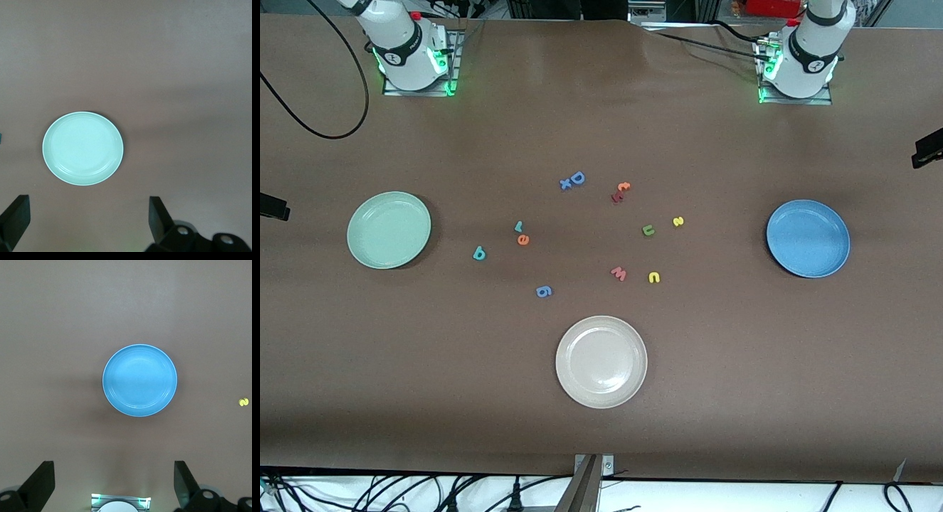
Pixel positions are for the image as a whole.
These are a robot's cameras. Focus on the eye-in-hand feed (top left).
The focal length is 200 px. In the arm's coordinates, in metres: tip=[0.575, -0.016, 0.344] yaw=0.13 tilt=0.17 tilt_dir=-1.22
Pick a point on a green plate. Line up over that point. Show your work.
Green plate: pixel (83, 148)
Going straight down, the gripper lands at: (93, 114)
Gap right in the picture ≈ -0.030 m
Gap up in the picture ≈ -0.095 m
Picture right, in the arm's axes = (cos(yaw), sin(yaw)) = (cos(0.13), sin(0.13)) = (0.992, 0.130)
Picture up, in the arm's axes = (-sin(yaw), cos(yaw)) = (-0.130, 0.992)
Move = gap right * picture right + gap up * picture up = -0.030 * (0.992, 0.130) + (-0.095) * (-0.130, 0.992) = (-0.017, -0.098) m
Goal = tip + move = (0.575, -0.016) + (-0.017, -0.098) = (0.558, -0.114) m
Length of the move = sqrt((-0.017)^2 + (-0.098)^2) = 0.099 m
Already lined up (within 0.02 m)? 0.099 >= 0.02, so no
